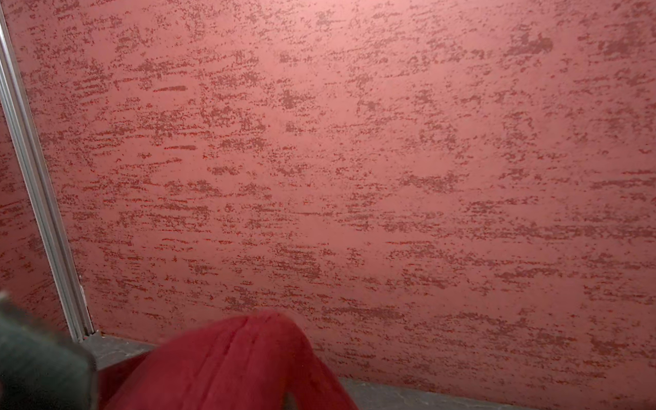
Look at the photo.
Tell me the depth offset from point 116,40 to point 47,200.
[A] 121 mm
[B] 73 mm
A

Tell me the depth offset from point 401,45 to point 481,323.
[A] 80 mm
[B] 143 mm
A

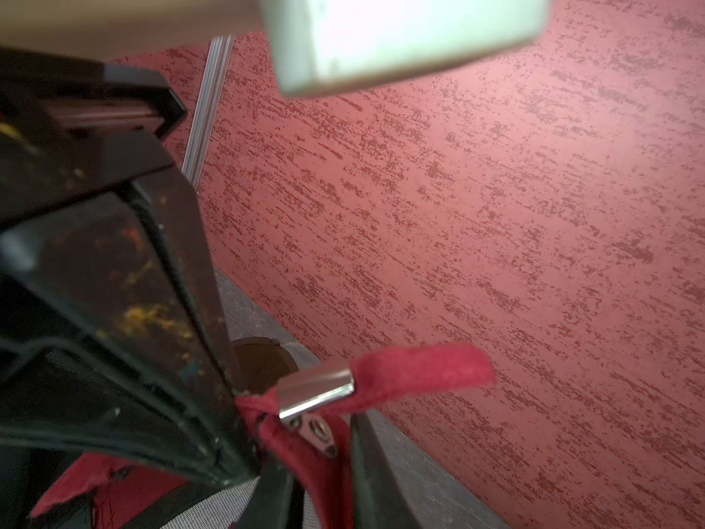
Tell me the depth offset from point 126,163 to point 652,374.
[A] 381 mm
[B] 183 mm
A

